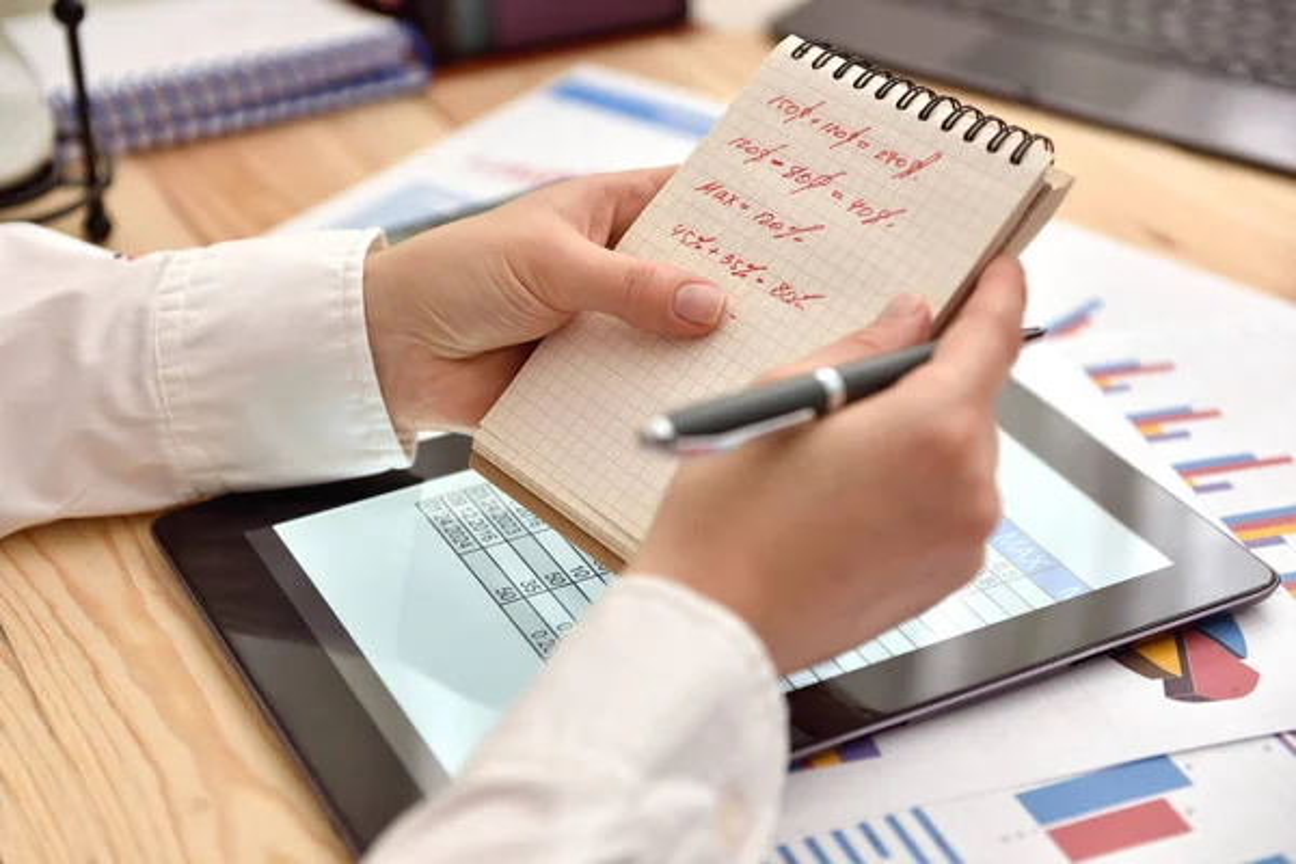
<question>Which object has the greater depth, the tablet computer or the pen clip?</question>
<answer>the tablet computer</answer>
<question>In actual size, not how it looks in the picture, is the spiral notebook located at column 785, row 271 or the tablet computer bigger?</question>
<answer>the tablet computer</answer>
<question>Need to know how long the pen clip is before moving on. Round it.</question>
<answer>3 centimeters</answer>
<question>To grasp the shirt cuff located at column 273, row 363, what opening width is needed? Round it.</question>
<answer>7 centimeters</answer>
<question>I'd like the distance from the camera to the spiral notebook located at column 785, row 271. Round it.</question>
<answer>60 centimeters</answer>
